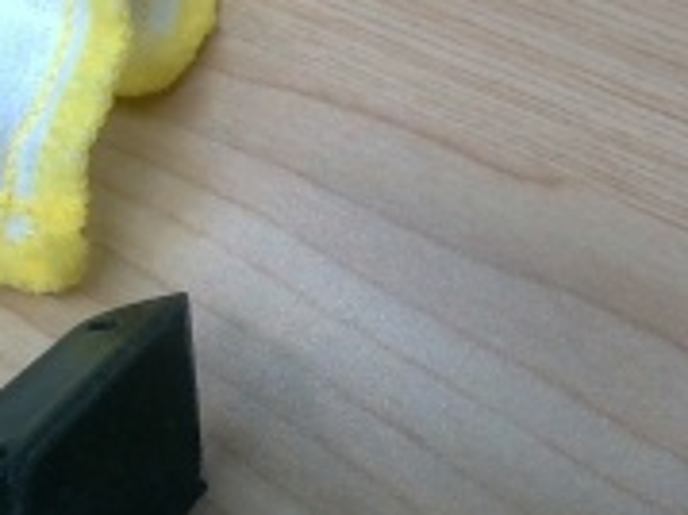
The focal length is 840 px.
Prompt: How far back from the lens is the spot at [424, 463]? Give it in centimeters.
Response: 10.1 centimeters

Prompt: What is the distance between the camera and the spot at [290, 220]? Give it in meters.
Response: 0.121 meters

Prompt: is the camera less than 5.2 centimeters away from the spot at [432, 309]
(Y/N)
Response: N

